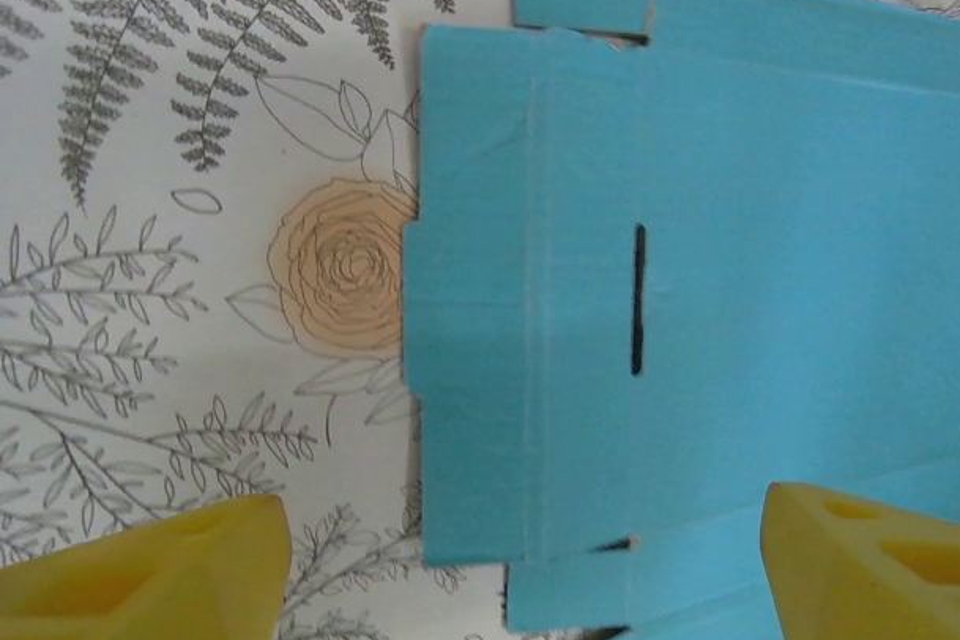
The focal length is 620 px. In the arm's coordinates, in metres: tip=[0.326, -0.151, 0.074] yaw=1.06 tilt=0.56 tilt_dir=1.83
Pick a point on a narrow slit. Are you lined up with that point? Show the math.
Narrow slit: pixel (639, 229)
Spot straight below the gripper: (419, 421)
Offset right in the picture ≈ 0.062 m
Offset up in the picture ≈ 0.045 m
Picture right, in the arm's axes = (cos(yaw), sin(yaw)) = (cos(1.06), sin(1.06)) = (0.489, 0.872)
Picture up, in the arm's axes = (-sin(yaw), cos(yaw)) = (-0.872, 0.489)
Move = offset right · picture right + offset up · picture up = 0.062 · (0.489, 0.872) + 0.045 · (-0.872, 0.489) = (-0.009, 0.076) m
Target = tip + move = (0.326, -0.151) + (-0.009, 0.076) = (0.317, -0.075) m
Distance to move = √((-0.009)² + 0.076²) = 0.077 m
Lined up (within 0.02 m)? 0.077 ≥ 0.02, so no
